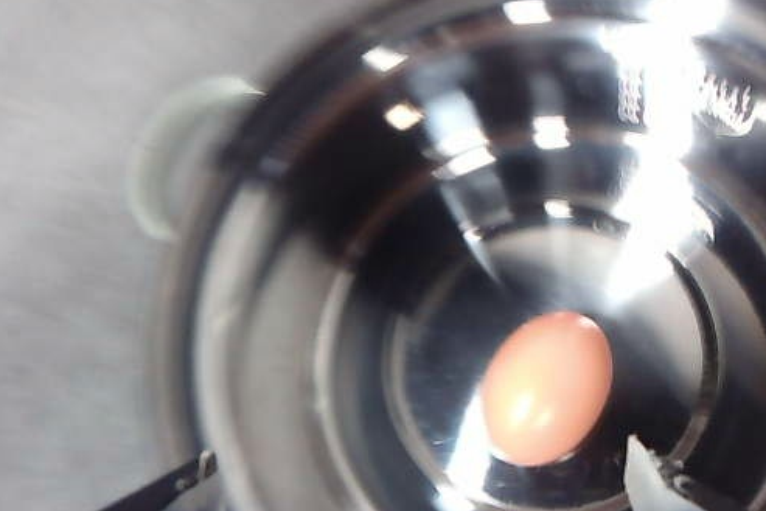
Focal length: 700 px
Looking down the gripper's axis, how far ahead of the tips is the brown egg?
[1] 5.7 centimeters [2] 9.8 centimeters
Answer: 2
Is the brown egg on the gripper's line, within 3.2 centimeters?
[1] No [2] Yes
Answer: 1
